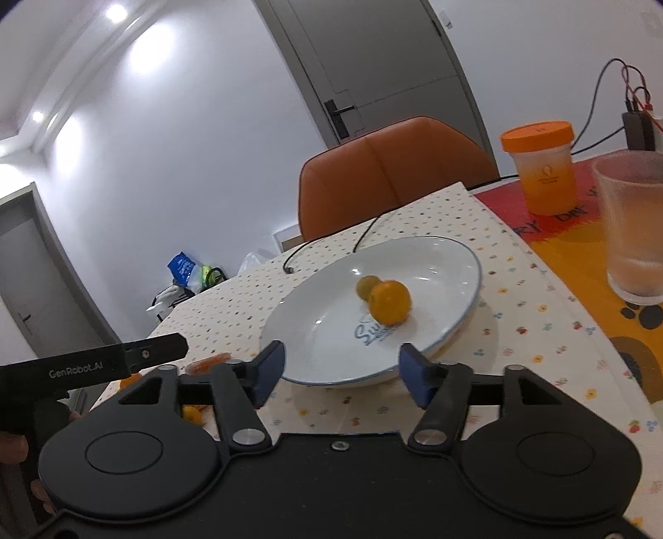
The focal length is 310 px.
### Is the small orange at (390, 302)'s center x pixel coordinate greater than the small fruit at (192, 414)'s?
yes

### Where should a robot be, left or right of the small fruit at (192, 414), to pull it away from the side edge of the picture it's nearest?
right

